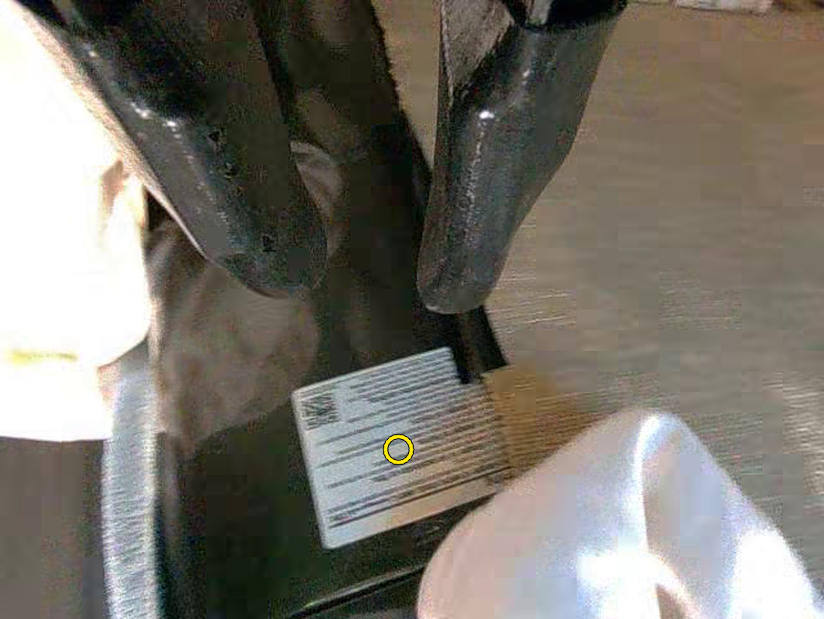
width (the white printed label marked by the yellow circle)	5.8 centimeters
